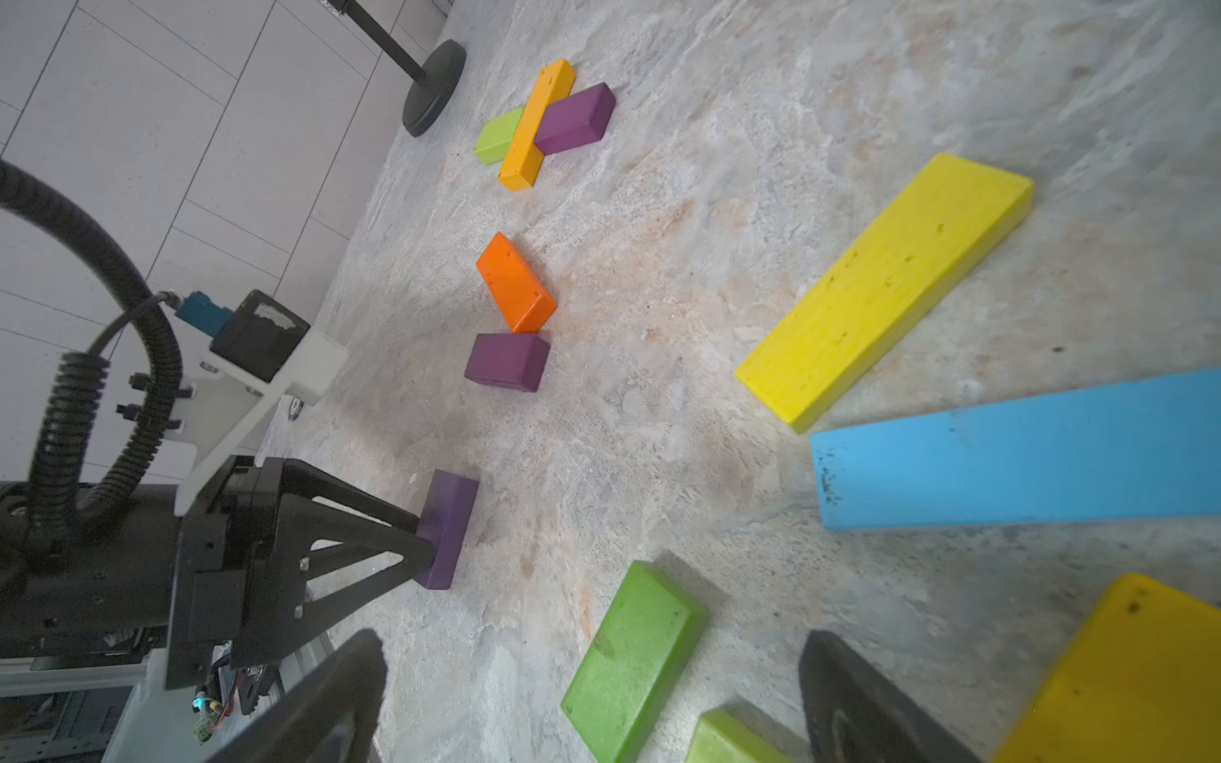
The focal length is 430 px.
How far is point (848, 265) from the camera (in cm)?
14.6
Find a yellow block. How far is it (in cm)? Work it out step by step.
Position in the image: (964, 202)
Edges: (851, 245), (922, 316)
Size in pixels = sqrt((922 - 851)^2 + (316 - 245)^2) = 100 px
Actual size: about 3.1 cm
Distance = focal length * actual size / size in pixels = 430 * 3.1 / 100 = 13.3 cm
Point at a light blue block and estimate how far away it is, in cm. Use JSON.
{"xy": [1015, 454], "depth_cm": 10.7}
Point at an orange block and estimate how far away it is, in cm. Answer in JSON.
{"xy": [523, 297], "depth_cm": 26.6}
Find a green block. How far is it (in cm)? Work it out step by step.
Position in the image: (650, 629)
Edges: (591, 645), (673, 687)
Size in pixels = sqrt((673 - 591)^2 + (687 - 645)^2) = 92 px
Actual size: about 3.3 cm
Distance = focal length * actual size / size in pixels = 430 * 3.3 / 92 = 15.4 cm
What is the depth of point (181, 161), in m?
0.55
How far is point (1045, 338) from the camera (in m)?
0.12
